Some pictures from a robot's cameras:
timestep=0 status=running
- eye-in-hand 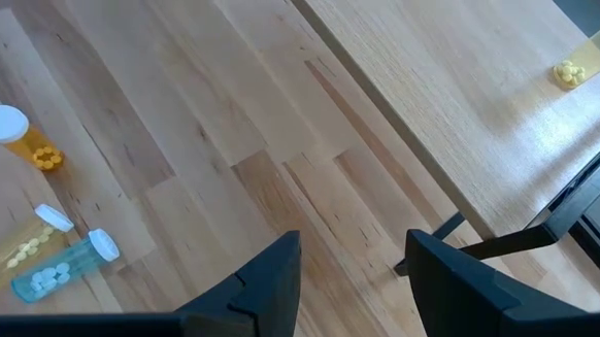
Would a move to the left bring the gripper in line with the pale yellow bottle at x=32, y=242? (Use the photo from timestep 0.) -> yes
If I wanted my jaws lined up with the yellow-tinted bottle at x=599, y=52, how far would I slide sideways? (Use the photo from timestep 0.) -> 16.9 centimeters to the right
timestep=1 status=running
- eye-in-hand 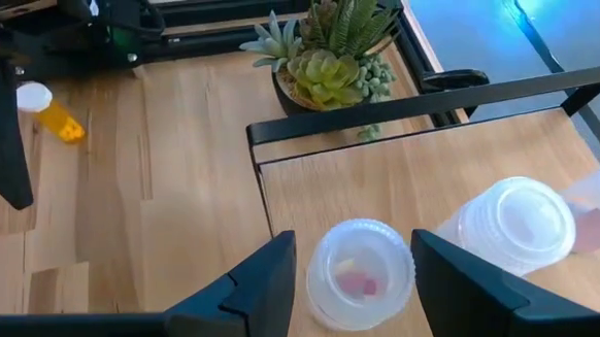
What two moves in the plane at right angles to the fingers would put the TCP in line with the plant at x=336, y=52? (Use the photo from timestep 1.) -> 0.3 centimeters to the left, 6.3 centimeters up
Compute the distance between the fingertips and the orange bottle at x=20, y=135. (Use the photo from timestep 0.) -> about 26.1 centimeters
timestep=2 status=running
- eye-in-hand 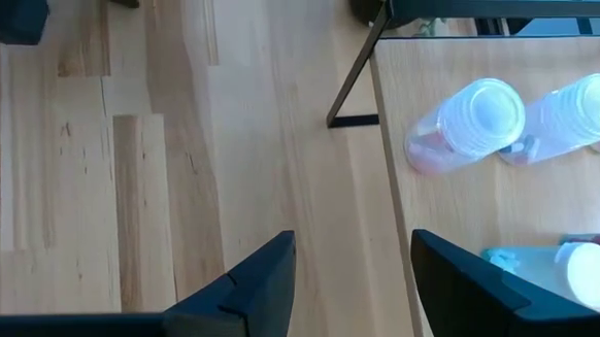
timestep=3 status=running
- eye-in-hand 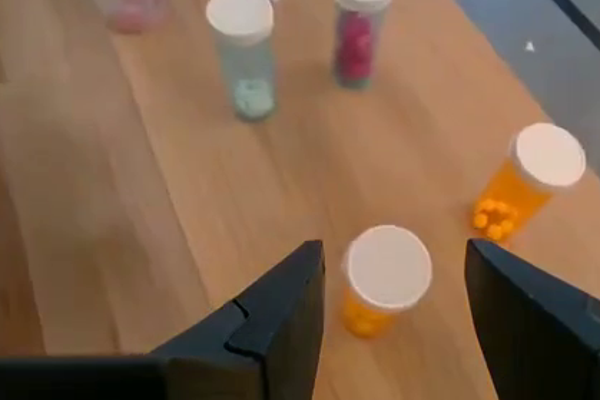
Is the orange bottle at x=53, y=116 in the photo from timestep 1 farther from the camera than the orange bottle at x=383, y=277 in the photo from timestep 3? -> yes
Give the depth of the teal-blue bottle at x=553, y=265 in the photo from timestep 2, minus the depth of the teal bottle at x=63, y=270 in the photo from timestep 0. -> -10.7 centimeters
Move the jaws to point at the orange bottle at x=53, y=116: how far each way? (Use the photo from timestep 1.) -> 26.1 centimeters to the left, 0.9 centimeters up
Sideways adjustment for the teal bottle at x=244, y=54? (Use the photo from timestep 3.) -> 5.7 centimeters to the left
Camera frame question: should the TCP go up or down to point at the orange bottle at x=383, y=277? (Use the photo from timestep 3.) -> down
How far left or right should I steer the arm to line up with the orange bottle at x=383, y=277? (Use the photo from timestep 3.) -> 0.3 centimeters to the left
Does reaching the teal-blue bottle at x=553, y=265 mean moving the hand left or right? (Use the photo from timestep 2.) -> right
